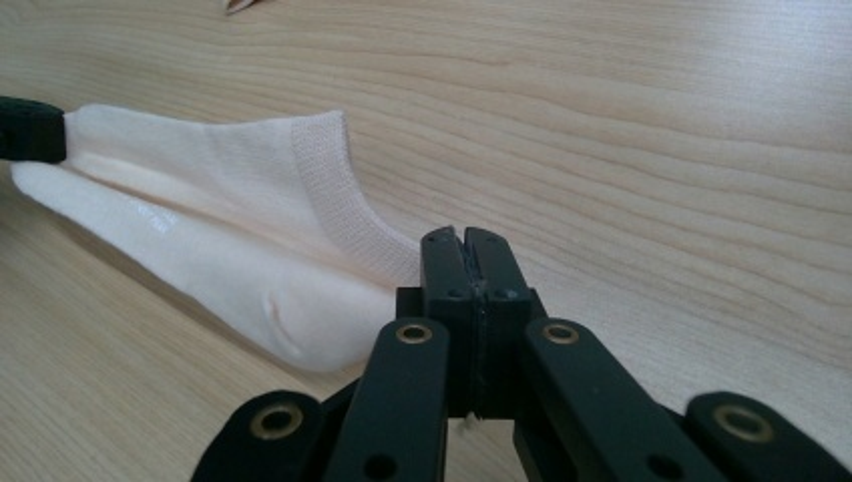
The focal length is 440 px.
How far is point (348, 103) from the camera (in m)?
0.20
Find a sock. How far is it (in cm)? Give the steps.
Pixel: (230, 203)
Edges: (174, 285), (283, 118)
Apparent size = sqrt((283 - 174)^2 + (285 - 118)^2) = 199 px
Real size ≈ 7.5 cm
Depth = focal length * real size / apparent size = 440 * 7.5 / 199 = 16.6 cm
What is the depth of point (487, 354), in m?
0.08
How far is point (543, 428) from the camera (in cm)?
6.8
